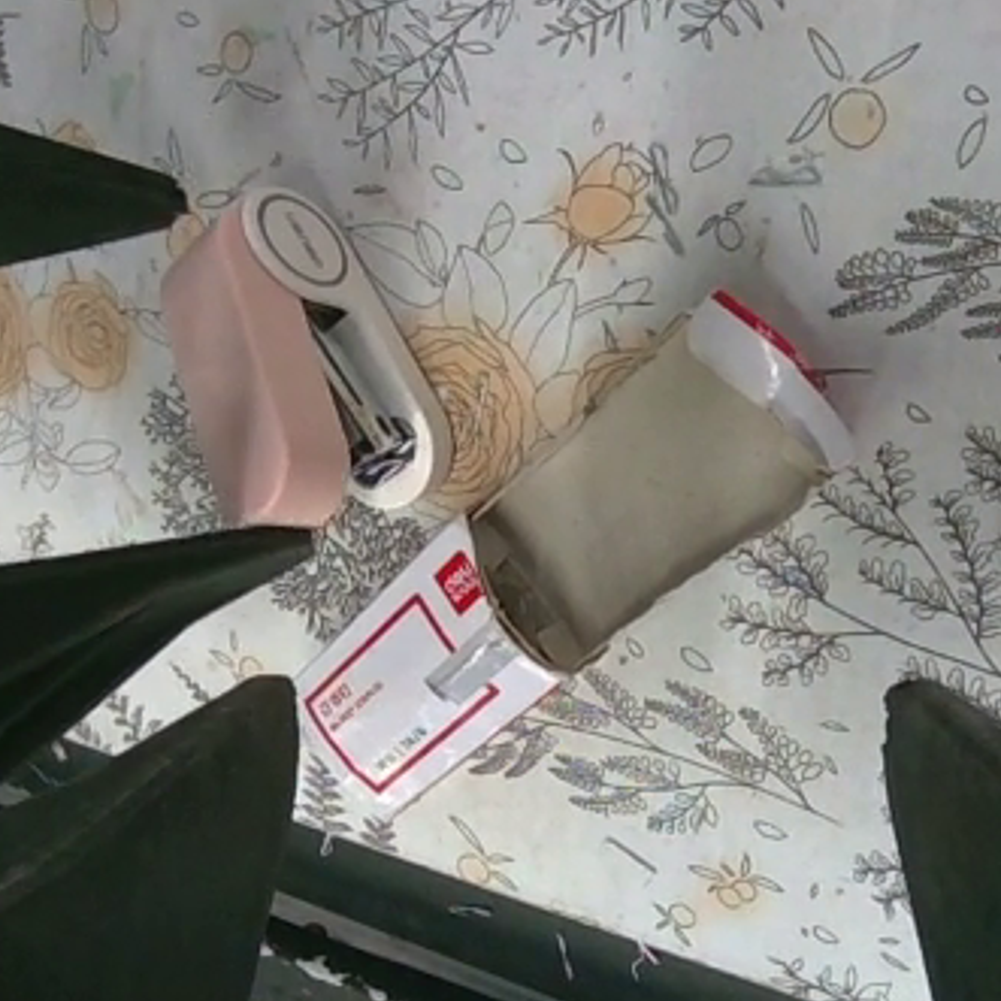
The small pink stapler — how wide is it in reality?
A) 2.9 inches
B) 5.0 inches
C) 1.7 inches
D) 8.5 inches
C)
